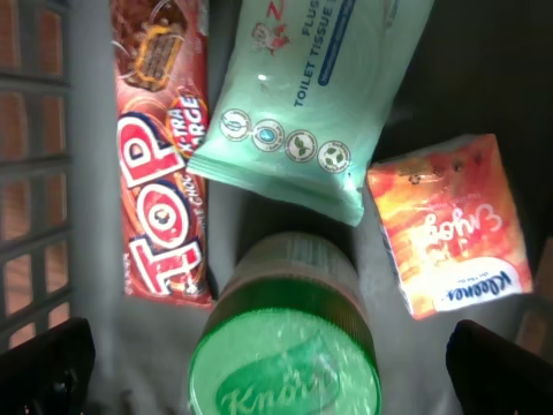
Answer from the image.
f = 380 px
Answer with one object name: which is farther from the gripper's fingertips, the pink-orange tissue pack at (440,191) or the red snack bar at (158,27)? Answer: red snack bar
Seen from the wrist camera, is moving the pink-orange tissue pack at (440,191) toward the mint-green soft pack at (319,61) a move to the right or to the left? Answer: left
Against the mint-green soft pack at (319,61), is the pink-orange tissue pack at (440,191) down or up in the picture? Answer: down
